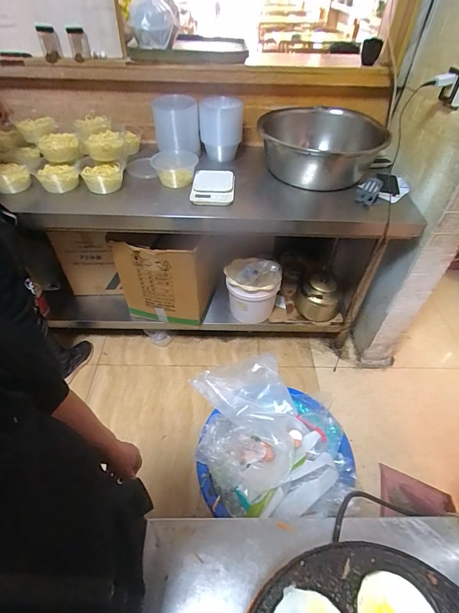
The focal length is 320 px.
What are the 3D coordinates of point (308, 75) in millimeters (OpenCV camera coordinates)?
(308, -903, 1262)

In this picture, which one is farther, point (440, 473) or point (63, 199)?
point (440, 473)

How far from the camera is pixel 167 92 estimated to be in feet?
4.258

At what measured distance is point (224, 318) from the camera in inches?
61.69

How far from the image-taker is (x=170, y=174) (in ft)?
3.854

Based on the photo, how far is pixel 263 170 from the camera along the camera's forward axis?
1316mm

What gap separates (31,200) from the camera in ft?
3.661

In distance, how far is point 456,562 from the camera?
470mm

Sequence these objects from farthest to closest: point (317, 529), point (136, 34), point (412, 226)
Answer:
point (136, 34)
point (412, 226)
point (317, 529)

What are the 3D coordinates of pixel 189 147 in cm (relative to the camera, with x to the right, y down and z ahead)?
(-16.7, -66.7, 135.3)

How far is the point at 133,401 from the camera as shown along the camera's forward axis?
58.38 inches

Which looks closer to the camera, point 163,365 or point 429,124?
point 429,124

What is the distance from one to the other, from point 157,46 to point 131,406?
1436mm

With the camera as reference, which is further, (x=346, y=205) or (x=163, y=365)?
(x=163, y=365)

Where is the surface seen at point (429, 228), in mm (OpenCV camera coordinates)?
(686, -268, 1107)

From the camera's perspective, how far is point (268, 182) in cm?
129.3

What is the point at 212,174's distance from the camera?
1198 millimetres

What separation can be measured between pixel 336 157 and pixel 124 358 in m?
1.294

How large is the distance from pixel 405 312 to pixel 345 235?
526 millimetres

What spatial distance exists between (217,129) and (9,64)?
83.2 cm

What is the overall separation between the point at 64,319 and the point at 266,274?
0.982 meters

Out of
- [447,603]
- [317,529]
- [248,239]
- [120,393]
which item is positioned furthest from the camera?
[248,239]

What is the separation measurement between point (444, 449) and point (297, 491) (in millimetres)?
902
